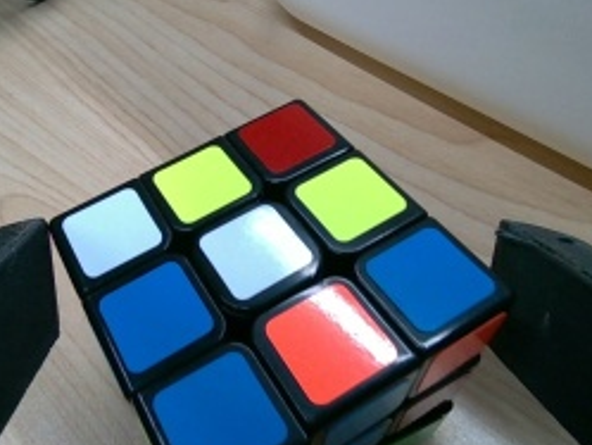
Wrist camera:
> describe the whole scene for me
A scrambled Rubik's cube sits on a light wood surface, with one multicolored face turned toward the camera. Dark gripper fingers are visible on the left and right, on either side of the cube. A pale white object or surface fills the upper right corner.
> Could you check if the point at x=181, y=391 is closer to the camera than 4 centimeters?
No.
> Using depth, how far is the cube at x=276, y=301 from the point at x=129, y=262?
~2.2 centimeters.
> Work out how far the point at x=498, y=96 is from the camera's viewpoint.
~16.2 centimeters.
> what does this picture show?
A close-up of a scrambled puzzle cube between two dark gripper fingers, over a wooden surface.
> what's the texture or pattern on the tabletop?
It has a light wood grain with fine streaks running across it.
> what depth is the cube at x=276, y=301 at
~7.0 centimeters.
